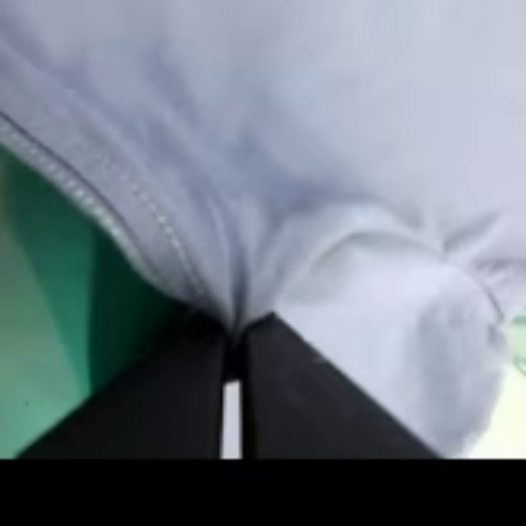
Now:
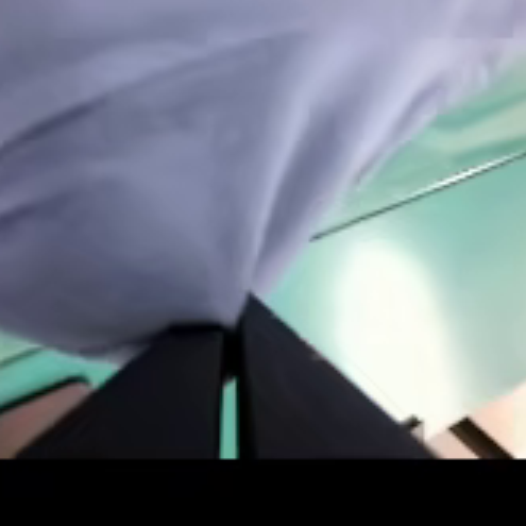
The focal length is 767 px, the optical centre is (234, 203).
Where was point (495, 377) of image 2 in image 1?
out of view
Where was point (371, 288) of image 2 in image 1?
out of view
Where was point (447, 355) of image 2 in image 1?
out of view
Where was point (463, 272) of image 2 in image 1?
out of view
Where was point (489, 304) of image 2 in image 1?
out of view
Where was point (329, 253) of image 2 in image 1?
out of view
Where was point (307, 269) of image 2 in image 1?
out of view
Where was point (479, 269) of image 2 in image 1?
out of view
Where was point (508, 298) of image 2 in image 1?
out of view
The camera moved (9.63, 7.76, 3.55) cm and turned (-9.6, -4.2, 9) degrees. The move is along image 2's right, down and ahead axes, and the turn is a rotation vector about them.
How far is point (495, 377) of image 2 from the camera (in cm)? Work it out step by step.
In image 1: out of view, so can't triangulate
Estimated depth ~ 49.4 cm
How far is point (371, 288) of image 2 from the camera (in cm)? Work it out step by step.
In image 1: out of view, so can't triangulate
Estimated depth ~ 40.3 cm
